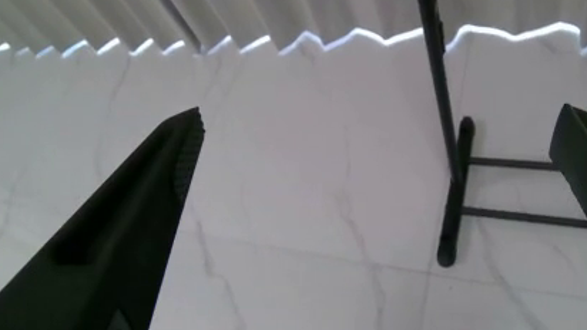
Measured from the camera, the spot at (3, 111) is 201.9 cm away.
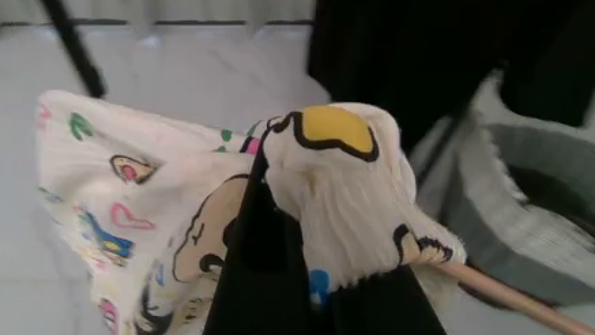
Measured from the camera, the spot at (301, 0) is 147.2 cm away.
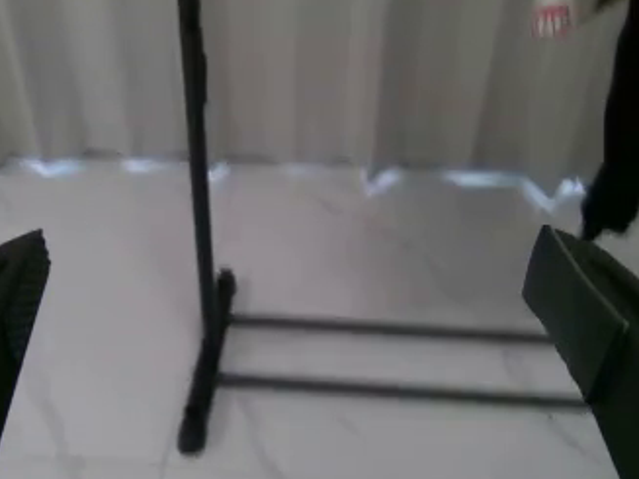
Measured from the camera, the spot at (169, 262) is 126.4 cm away.
